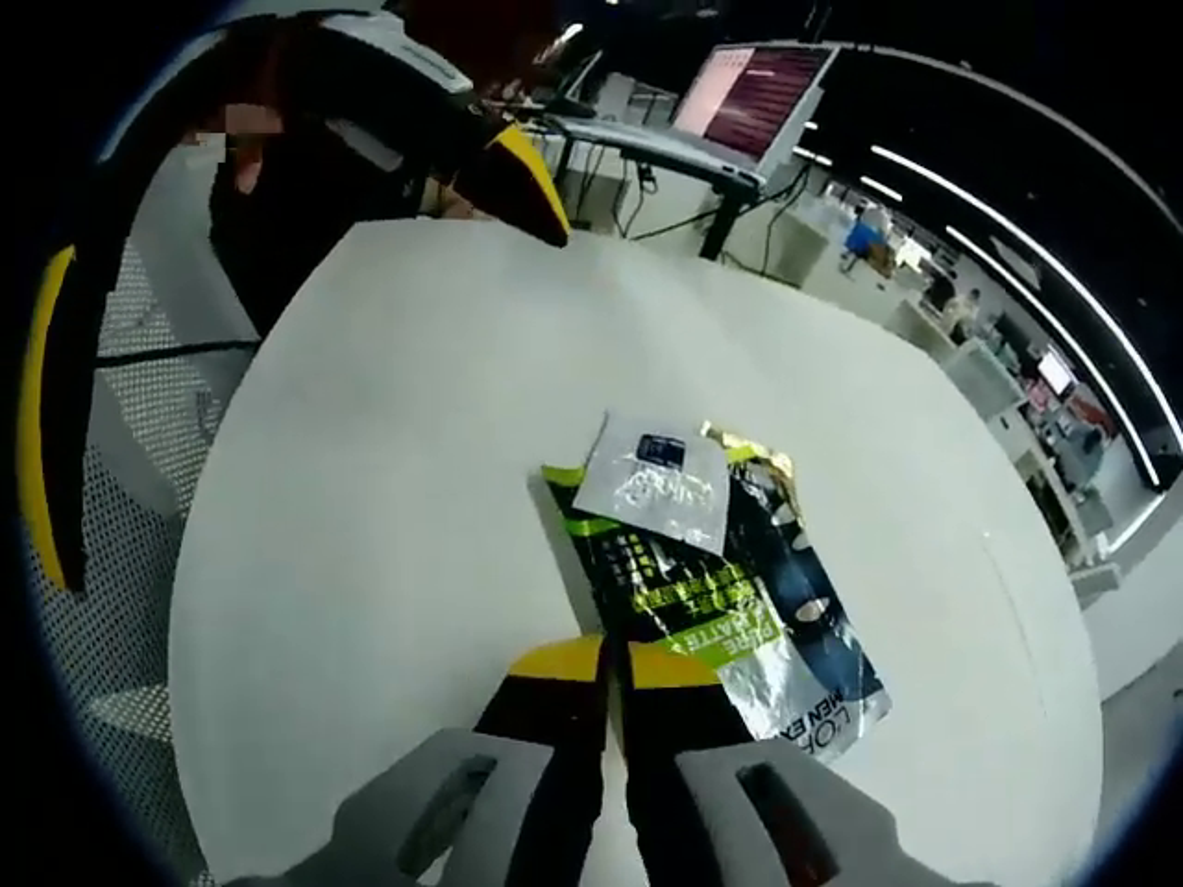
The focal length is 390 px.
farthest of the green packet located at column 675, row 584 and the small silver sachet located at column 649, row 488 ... The small silver sachet.
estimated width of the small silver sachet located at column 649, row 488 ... 64 millimeters.
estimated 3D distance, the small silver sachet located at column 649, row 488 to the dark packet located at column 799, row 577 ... 80 millimeters.
